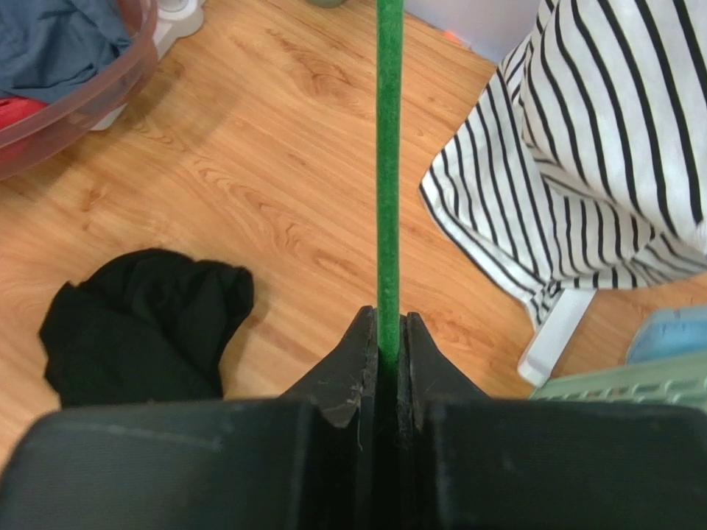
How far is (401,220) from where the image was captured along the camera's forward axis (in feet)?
1.718

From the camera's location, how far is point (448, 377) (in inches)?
3.46

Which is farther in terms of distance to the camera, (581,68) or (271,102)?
(271,102)

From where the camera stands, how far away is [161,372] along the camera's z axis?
38.8 cm

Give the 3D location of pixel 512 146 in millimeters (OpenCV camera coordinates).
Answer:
(187, -138, 541)

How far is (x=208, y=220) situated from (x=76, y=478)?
0.503m

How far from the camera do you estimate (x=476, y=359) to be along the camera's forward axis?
47.9cm

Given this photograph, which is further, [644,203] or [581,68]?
[581,68]

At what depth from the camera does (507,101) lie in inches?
21.44

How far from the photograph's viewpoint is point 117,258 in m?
0.479

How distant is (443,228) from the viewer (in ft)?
1.708

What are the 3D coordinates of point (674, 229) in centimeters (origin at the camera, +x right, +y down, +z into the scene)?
(20.2, -2.2, 28.0)

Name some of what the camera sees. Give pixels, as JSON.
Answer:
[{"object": "hanger", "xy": [388, 166]}]

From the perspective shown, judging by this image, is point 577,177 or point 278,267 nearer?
point 577,177

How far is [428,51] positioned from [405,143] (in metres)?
0.143

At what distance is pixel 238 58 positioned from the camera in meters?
0.581

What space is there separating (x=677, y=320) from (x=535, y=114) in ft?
0.628

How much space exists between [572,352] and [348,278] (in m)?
0.250
